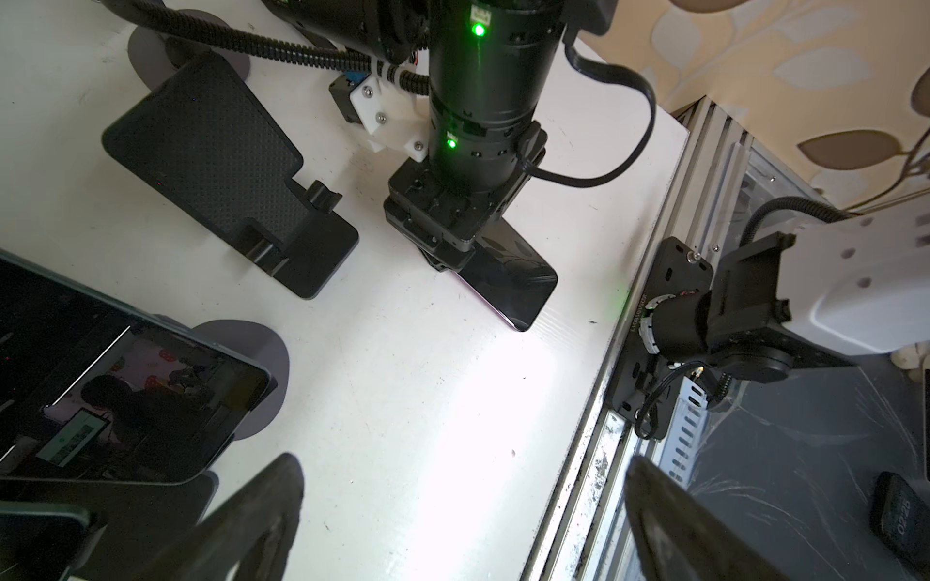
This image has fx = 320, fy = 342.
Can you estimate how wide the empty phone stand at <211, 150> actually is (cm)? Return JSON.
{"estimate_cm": 6.8}
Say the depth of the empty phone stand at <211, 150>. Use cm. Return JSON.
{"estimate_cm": 17.2}
